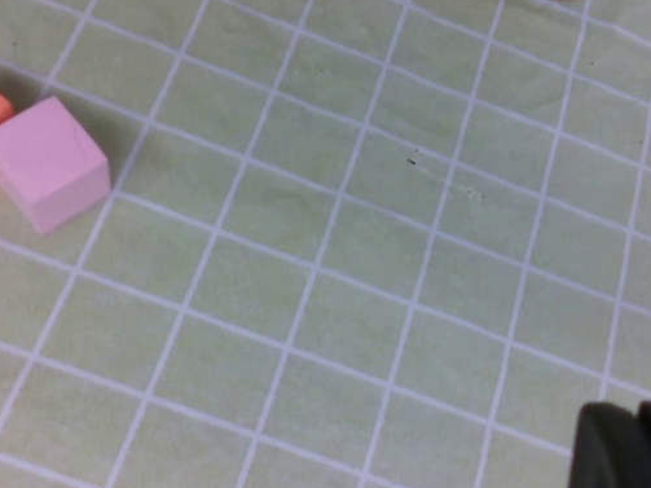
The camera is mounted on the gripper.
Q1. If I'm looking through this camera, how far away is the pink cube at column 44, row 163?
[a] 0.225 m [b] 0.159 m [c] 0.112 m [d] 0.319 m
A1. [d]

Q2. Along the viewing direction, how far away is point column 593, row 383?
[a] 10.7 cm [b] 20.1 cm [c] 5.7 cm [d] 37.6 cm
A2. [d]

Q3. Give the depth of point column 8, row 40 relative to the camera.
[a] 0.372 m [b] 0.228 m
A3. [a]

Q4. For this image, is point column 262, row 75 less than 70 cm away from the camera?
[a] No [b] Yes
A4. [b]

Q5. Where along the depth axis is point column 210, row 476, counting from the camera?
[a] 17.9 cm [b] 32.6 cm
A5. [b]

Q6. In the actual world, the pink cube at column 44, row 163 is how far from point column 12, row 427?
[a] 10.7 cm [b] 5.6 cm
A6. [a]

